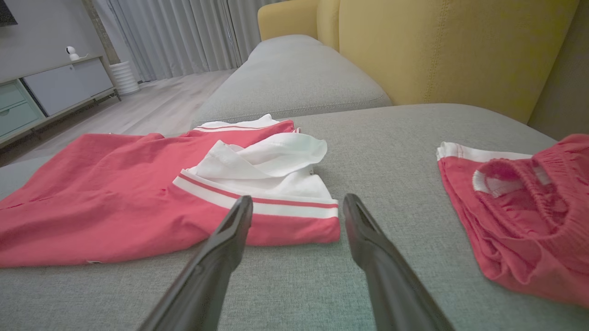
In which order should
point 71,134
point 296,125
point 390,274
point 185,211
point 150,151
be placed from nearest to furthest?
point 390,274 < point 185,211 < point 150,151 < point 296,125 < point 71,134

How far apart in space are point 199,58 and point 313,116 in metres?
3.641

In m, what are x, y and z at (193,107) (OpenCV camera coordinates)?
(-0.866, -0.651, 1.916)

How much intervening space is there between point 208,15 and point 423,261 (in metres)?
3.844

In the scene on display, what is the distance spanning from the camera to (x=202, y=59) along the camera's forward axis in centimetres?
328.1

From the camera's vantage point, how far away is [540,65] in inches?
18.38

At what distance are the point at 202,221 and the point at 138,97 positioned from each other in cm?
315.8

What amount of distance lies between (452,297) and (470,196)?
0.091 m

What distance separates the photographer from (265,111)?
57.3 cm

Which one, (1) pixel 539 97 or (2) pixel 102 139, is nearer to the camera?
(2) pixel 102 139

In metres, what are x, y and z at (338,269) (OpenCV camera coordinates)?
(0.030, 0.059, 0.157)

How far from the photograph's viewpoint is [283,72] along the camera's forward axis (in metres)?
0.753

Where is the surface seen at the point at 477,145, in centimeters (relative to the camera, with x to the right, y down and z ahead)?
(21.4, -4.5, 26.1)

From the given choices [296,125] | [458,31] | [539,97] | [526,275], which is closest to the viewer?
[526,275]

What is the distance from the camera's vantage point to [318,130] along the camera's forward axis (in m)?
0.333

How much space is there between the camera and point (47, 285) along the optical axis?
17.4 centimetres

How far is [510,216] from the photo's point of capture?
17.0 cm

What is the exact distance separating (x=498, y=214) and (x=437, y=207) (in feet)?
0.133

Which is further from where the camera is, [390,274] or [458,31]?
[458,31]

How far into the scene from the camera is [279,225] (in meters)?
0.170

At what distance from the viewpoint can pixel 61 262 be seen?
0.603ft

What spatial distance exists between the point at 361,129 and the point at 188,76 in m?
3.699

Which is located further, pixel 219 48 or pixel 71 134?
pixel 219 48
